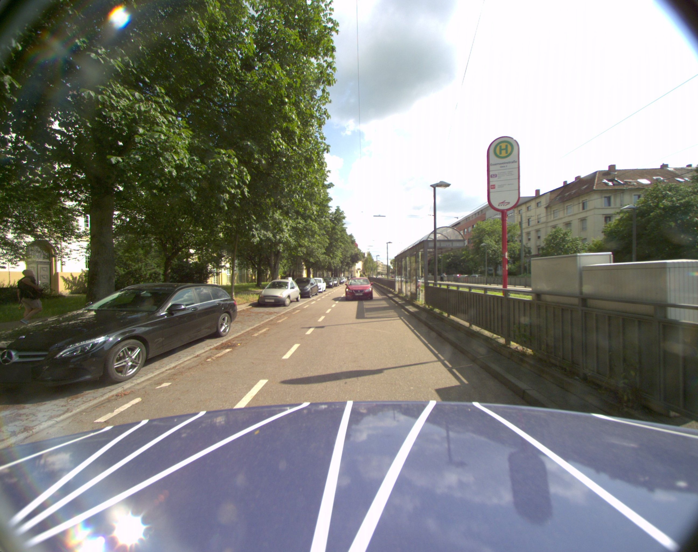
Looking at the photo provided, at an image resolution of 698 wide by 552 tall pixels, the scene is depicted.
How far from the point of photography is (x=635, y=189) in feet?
134

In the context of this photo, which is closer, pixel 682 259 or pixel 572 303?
pixel 572 303

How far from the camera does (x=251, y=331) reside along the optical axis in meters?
7.95

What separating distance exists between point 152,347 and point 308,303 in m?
11.7

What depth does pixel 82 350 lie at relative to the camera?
3424 mm

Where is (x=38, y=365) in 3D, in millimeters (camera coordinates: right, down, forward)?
(-4075, 1128, 3202)

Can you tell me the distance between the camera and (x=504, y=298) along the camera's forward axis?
14.7 ft

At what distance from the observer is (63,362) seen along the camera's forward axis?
3.28m

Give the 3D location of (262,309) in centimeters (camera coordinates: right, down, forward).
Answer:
(-460, 160, 1286)

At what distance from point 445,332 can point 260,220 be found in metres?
8.65

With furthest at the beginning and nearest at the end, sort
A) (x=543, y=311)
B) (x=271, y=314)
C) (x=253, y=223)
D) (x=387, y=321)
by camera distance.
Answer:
1. (x=253, y=223)
2. (x=271, y=314)
3. (x=387, y=321)
4. (x=543, y=311)

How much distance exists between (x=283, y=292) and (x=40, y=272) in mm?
23592

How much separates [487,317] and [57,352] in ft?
22.3

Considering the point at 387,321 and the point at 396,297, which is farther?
the point at 396,297

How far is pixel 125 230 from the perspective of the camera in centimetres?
1181

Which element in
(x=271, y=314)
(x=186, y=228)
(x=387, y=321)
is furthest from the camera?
(x=186, y=228)

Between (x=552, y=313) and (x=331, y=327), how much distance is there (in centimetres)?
602

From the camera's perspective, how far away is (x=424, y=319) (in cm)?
822

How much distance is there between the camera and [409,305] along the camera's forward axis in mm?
11728

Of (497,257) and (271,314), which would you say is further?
(497,257)

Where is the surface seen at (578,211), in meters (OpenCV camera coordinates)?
(41.39, -12.19, 44.50)

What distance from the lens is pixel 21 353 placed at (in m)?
3.25

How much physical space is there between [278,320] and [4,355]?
274 inches
